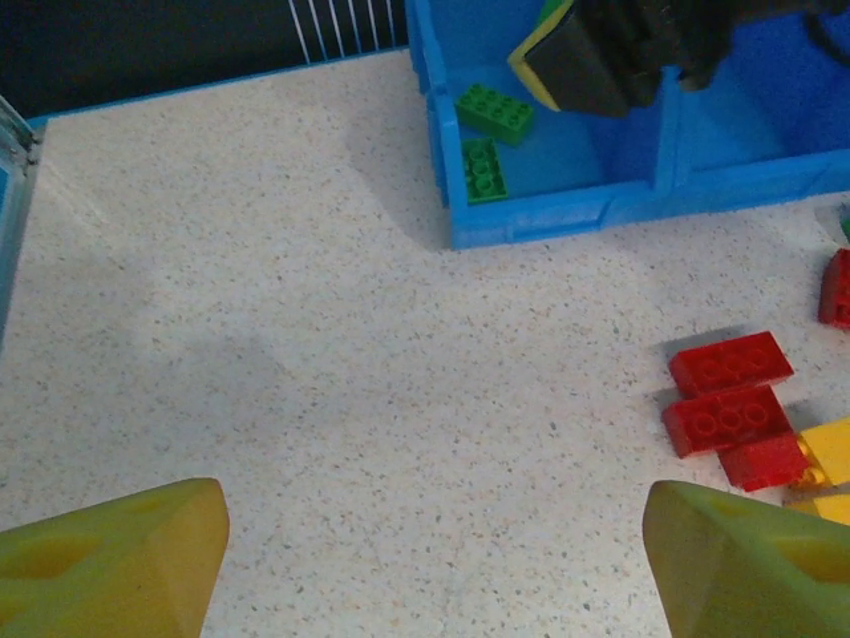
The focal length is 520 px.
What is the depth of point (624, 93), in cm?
24.0
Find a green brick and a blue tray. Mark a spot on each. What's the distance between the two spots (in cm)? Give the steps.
Green brick: at (485, 109), depth ~ 44.3 cm
Blue tray: at (763, 138), depth ~ 43.5 cm
Difference in the image plane ~ 23.7 cm
Depth difference = 44.3 - 43.5 = 0.8 cm
Total distance = sqrt(difference in the image plane**2 + depth difference**2) = sqrt(23.7**2 + 0.8**2) = 23.7 cm
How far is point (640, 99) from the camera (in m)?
0.242
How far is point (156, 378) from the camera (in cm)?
37.6
